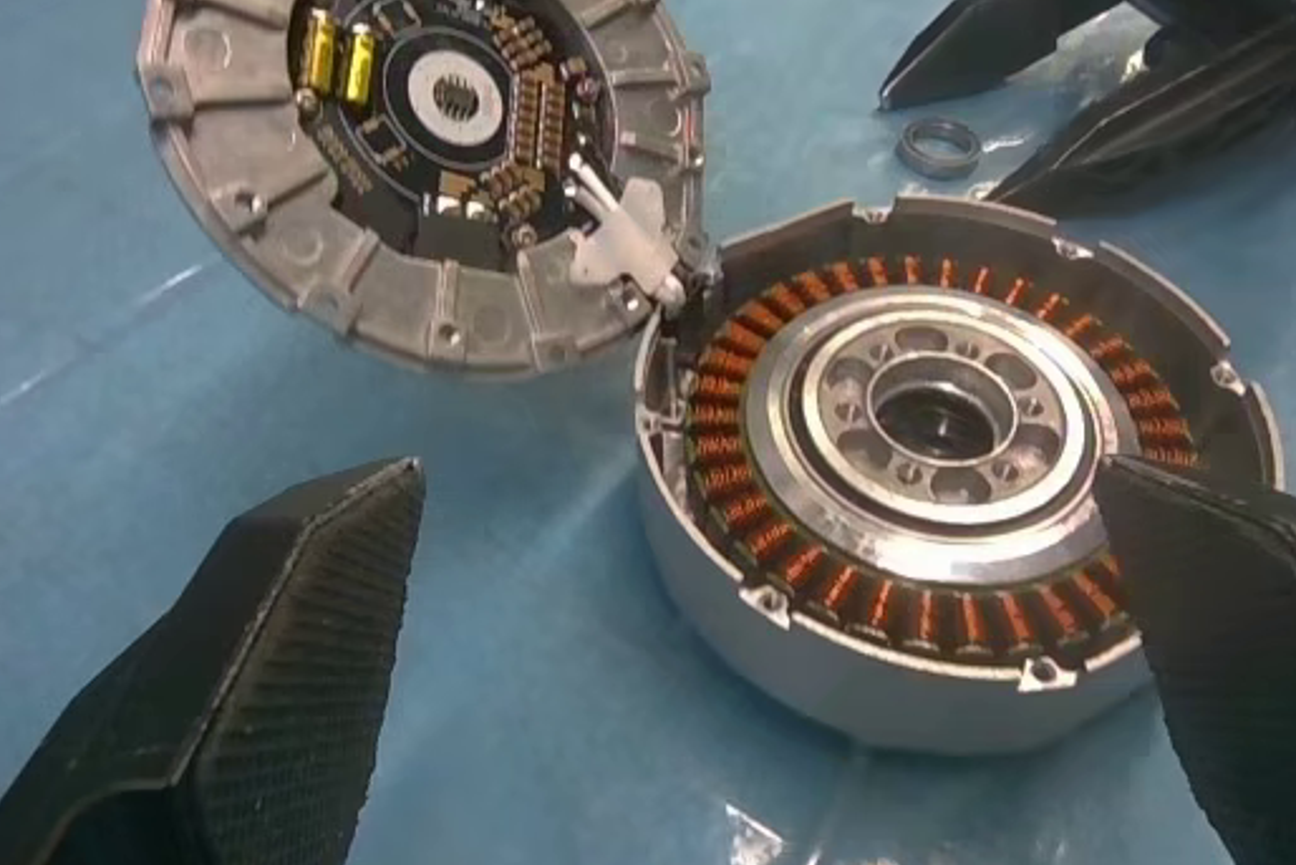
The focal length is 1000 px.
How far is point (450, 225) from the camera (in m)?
0.152
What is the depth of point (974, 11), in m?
0.252
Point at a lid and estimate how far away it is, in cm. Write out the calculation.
Pixel: (424, 92)
Endpoints: (145, 28), (701, 145)
Size in pixels = √((701 − 145)² + (145 − 28)²) = 568 px
Actual size ≈ 8.9 cm
Depth = focal length × actual size ÷ size in pixels = 1000 × 8.9 ÷ 568 = 15.7 cm
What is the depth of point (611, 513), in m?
0.179
